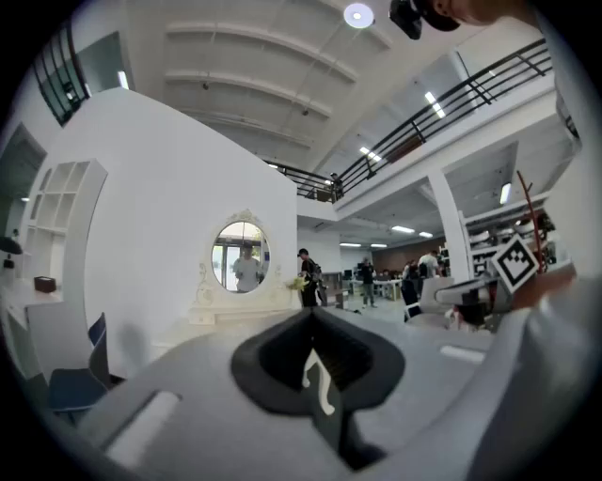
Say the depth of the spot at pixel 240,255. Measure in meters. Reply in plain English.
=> The distance from the camera to the spot at pixel 240,255 comes out to 1.06 meters.
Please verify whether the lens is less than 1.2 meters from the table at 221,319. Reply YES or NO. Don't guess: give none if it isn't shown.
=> YES
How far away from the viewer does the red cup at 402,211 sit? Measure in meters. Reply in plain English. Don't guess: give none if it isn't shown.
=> none
